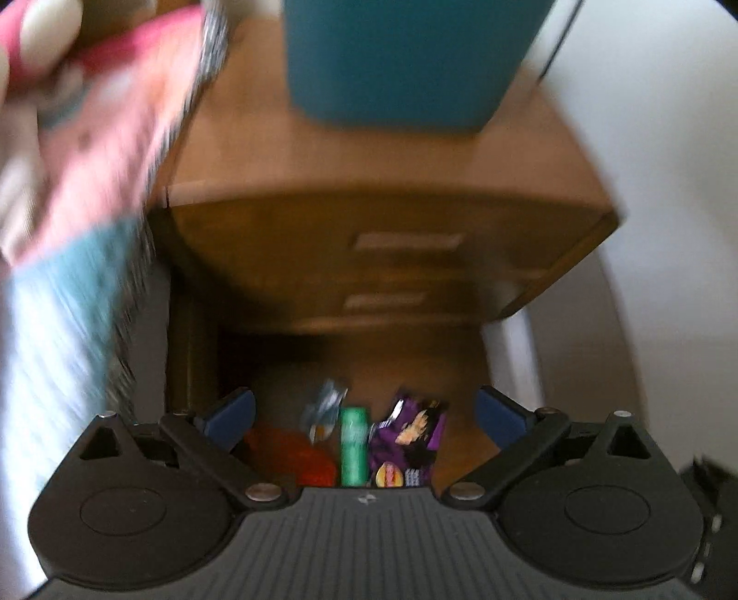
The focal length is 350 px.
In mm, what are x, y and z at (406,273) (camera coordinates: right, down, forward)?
(40, -40, 411)

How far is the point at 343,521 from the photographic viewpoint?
0.166 ft

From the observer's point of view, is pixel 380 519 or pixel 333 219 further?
pixel 333 219

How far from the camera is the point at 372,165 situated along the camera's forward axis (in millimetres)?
255

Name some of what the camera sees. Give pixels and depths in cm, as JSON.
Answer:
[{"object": "teal bin", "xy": [406, 60], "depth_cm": 20.6}, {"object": "silvery foil scrap", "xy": [325, 406], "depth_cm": 59.8}, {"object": "green plastic tube", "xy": [354, 450], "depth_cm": 56.9}, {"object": "purple printed snack wrapper", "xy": [411, 443], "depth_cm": 58.8}, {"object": "wooden two-drawer nightstand", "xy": [392, 240], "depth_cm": 33.7}, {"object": "crumpled orange-red wrapper", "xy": [291, 455], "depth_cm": 55.8}]

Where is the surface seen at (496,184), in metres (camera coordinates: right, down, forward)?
(0.105, -0.103, 0.270)

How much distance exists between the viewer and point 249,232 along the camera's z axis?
29.4 centimetres

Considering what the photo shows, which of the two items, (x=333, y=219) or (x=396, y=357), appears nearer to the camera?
(x=333, y=219)

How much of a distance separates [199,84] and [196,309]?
27.8cm

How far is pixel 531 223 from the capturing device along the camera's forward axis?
0.320 meters

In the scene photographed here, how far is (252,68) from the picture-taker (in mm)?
294

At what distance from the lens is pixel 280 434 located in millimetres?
572

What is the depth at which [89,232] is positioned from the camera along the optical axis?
0.629 ft

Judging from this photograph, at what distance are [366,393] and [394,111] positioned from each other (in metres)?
0.490

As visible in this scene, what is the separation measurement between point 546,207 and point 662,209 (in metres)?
0.184

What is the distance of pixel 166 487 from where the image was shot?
5.2 centimetres

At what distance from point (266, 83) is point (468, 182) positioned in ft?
0.719

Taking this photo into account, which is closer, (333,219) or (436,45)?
(436,45)
